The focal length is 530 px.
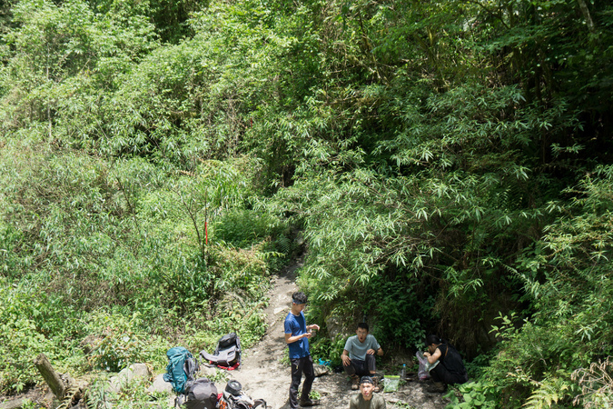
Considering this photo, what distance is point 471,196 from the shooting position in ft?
21.0

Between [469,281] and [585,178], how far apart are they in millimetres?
1917

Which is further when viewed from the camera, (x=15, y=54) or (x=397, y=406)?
(x=15, y=54)

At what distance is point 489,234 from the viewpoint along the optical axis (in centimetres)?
671

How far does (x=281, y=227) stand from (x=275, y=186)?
0.93m

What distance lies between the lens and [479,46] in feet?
23.1

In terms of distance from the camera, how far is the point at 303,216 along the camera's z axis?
8.73m

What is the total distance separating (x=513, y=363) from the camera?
5436mm

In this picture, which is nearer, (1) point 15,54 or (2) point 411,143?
(2) point 411,143

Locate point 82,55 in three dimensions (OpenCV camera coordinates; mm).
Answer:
(-6841, -4525, 16752)

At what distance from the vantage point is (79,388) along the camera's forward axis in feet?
22.2

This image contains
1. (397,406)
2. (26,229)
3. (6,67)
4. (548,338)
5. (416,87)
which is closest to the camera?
(548,338)

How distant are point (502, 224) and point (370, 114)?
416cm

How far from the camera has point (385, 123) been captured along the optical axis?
9.21m

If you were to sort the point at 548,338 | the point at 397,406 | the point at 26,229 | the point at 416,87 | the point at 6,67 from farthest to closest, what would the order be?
the point at 6,67 > the point at 26,229 > the point at 416,87 > the point at 397,406 > the point at 548,338

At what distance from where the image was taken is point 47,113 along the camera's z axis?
47.4 feet

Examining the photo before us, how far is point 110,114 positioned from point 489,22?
9047 mm

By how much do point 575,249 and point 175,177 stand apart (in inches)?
308

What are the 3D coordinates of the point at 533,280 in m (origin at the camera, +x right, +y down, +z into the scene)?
(2.73, 0.91, 6.25)

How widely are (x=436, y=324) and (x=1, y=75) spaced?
15.8 meters

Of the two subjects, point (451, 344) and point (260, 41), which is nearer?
point (451, 344)

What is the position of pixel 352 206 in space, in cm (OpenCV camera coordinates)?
(65, 4, 737)

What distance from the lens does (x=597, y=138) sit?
7.40 meters
